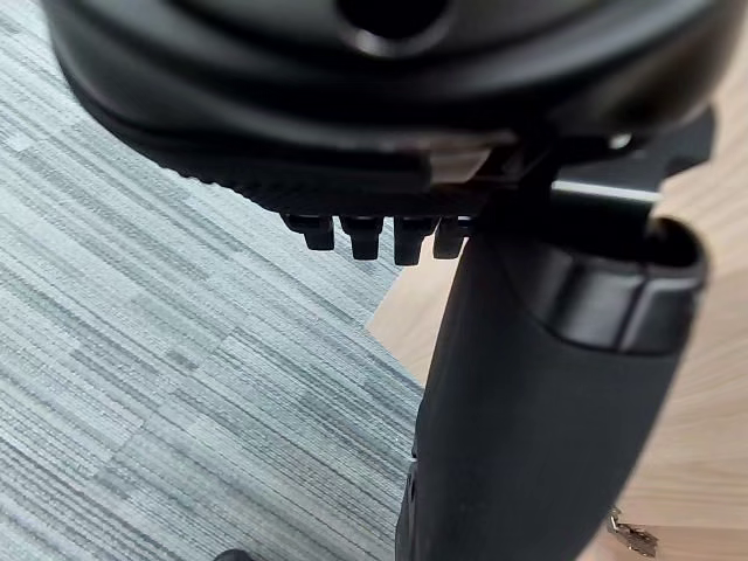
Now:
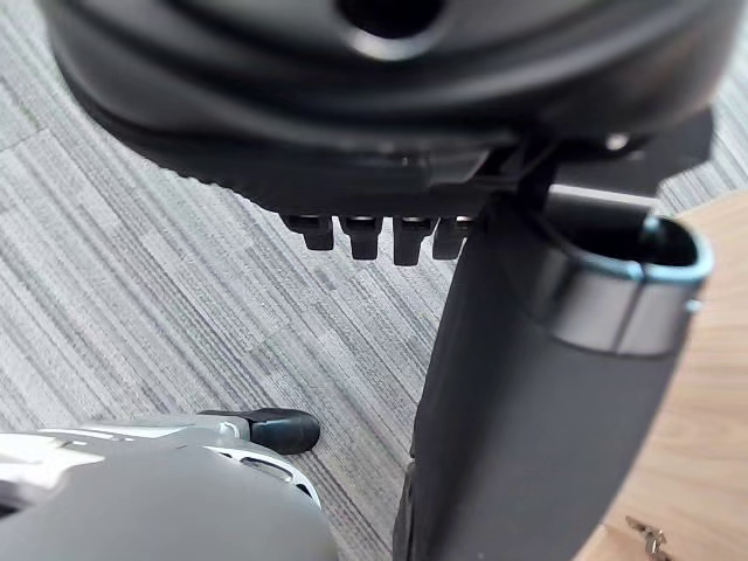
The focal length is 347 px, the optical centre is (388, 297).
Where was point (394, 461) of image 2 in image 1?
[318, 549]
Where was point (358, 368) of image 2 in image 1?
[246, 451]
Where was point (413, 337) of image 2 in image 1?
[305, 392]
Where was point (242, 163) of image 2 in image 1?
on the gripper
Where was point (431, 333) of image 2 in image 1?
[326, 382]
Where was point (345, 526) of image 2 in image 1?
out of view
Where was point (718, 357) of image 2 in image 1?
hidden
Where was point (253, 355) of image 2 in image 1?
[98, 481]
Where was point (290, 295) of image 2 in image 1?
[138, 390]
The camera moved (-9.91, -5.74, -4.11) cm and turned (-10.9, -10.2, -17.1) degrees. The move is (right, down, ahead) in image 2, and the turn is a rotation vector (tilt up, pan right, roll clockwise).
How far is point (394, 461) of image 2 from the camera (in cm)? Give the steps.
In image 1: (318, 549)
Lens distortion: small
With the camera's turn undone = (318, 549) rotated by (10.9, 10.2, 17.1) degrees = (331, 436)
Shift in x = 331 - 394 = -63 px
Pixels from centre = 331 - 388 = -57 px
Depth = (focal length · move right - pixels from centre · move ahead) / shift = (347 · (-9.91) - (-57) · (-4.11)) / (-63) = (-3438.77 - 234.27) / (-63) = -3673.04 / (-63) = 58.3 cm
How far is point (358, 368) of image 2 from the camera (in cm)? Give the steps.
In image 1: (246, 451)
Lens distortion: small
With the camera's turn undone = (246, 451) rotated by (10.9, 10.2, 17.1) degrees = (293, 338)
Shift in x = 293 - 358 = -65 px
Pixels from centre = 293 - 388 = -95 px
Depth = (focal length · move right - pixels from centre · move ahead) / shift = (347 · (-9.91) - (-95) · (-4.11)) / (-65) = (-3438.77 - 390.45) / (-65) = -3829.22 / (-65) = 58.9 cm
